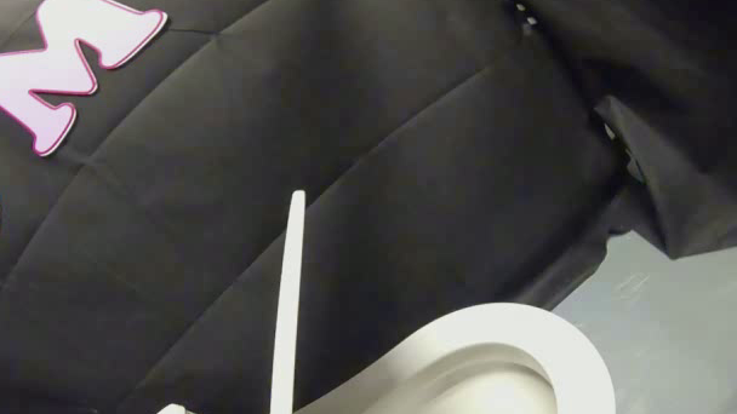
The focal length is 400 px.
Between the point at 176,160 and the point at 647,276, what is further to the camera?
the point at 647,276

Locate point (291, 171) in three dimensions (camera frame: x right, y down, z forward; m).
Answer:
(-0.130, -0.075, 0.686)

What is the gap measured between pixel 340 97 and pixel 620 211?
30.71 inches

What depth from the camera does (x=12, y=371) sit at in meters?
0.537

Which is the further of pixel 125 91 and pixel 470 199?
pixel 470 199

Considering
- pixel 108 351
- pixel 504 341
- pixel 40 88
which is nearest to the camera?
pixel 504 341

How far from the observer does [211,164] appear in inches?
25.39

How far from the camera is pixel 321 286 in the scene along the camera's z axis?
28.64 inches

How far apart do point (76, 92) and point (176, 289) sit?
0.475 meters

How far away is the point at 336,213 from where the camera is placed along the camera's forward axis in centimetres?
71.8

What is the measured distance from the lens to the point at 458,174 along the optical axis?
77.5 centimetres

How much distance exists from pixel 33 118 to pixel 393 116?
66.5 cm

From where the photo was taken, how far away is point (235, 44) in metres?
0.627

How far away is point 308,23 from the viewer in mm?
655

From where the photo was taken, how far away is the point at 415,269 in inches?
30.69

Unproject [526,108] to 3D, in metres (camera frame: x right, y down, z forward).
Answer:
(0.341, -0.263, 0.797)

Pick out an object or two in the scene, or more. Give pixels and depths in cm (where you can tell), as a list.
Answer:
- thin white plastic toilet lid (289,328)
- white oval seat (582,401): 29.3 cm

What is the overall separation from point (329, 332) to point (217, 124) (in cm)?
50.0
